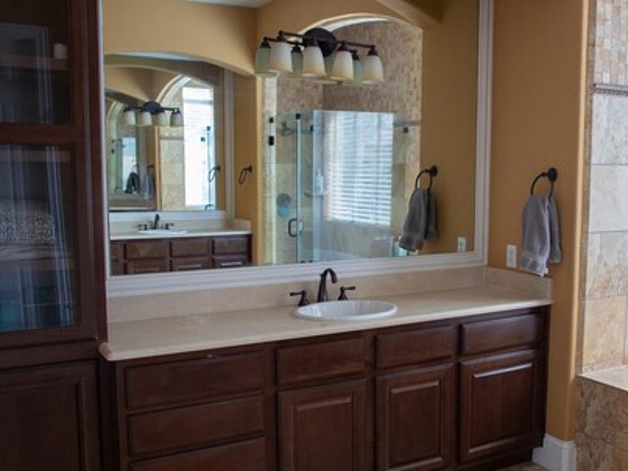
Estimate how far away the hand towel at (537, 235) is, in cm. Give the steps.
Endpoints: (543, 194), (539, 275)
Real span ≈ 38.2 cm
Apparent span = √((543 - 539)² + (275 - 194)²) = 81 px
Focal length ≈ 730 px
Depth = focal length · real span / apparent span = 730 · 38.2 / 81 = 344.3 cm
